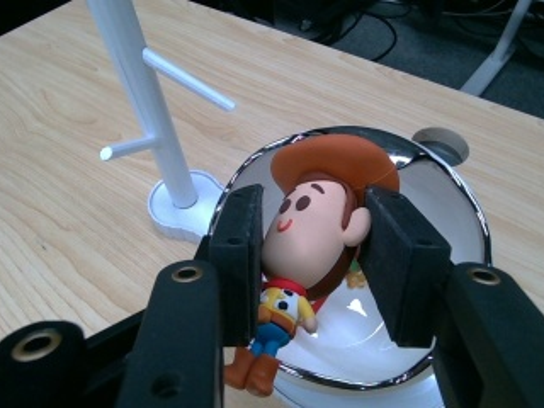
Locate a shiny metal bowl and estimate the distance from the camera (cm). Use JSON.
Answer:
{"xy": [451, 216], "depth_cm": 17.7}

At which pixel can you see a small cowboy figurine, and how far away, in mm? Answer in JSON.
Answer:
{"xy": [310, 230], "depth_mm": 95}

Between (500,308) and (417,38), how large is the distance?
68.87 inches

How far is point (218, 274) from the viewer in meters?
0.076

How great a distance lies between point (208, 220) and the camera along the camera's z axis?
0.278 metres

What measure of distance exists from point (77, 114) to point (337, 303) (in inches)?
12.69

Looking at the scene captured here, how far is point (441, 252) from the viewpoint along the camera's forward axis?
0.233 feet

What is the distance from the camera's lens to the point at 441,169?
0.557 feet

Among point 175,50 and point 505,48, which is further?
point 505,48

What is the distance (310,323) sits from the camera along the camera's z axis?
89mm

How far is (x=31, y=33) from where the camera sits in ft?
1.600

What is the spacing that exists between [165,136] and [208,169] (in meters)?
0.098

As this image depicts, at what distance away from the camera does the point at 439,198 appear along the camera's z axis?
18.1 centimetres

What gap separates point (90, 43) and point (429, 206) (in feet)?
1.492

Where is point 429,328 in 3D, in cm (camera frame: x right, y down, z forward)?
(3.3, 2.7, 7.7)

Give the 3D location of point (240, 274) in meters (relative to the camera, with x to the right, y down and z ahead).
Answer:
(-0.006, 0.014, 0.075)

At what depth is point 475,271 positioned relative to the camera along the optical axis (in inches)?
2.72

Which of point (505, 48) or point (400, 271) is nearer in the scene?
point (400, 271)

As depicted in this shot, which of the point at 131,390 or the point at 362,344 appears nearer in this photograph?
the point at 131,390
